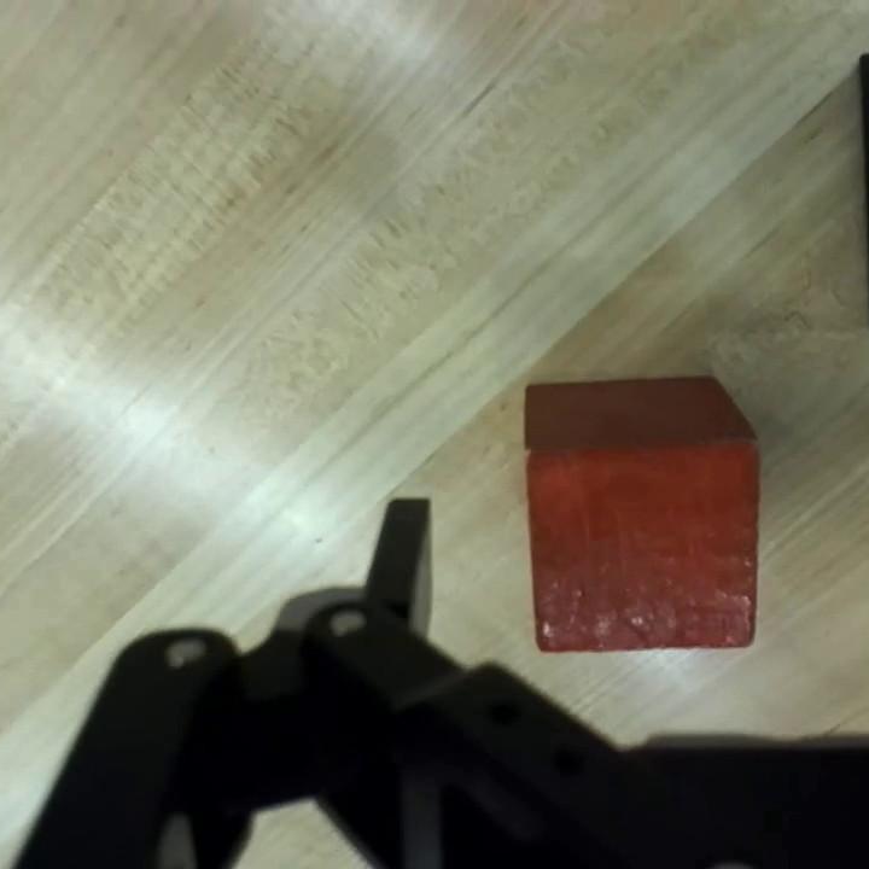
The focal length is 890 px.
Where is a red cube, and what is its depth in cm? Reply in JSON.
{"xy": [643, 549], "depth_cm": 19.2}
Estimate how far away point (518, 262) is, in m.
0.23
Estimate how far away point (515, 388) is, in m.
0.24
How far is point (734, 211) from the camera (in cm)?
21.9
